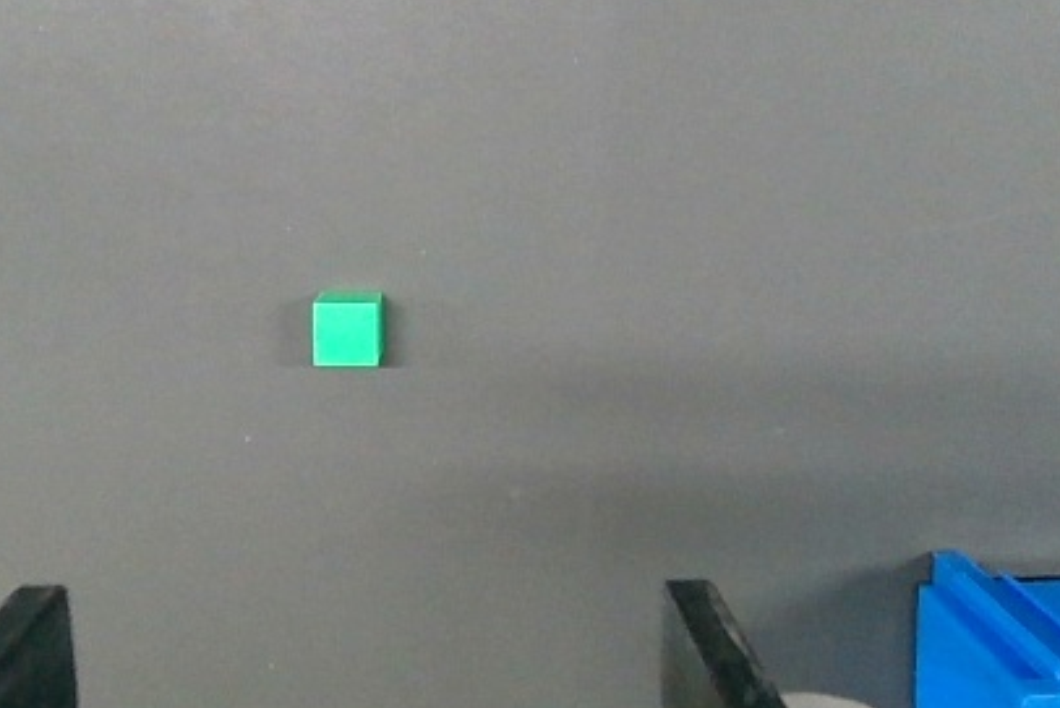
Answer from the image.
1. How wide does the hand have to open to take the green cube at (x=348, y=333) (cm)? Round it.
4 cm
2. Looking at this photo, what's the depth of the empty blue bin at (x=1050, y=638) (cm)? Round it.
49 cm
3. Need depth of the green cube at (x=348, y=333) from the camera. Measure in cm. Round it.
55 cm
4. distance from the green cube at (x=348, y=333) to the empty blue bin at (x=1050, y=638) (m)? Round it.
0.38 m
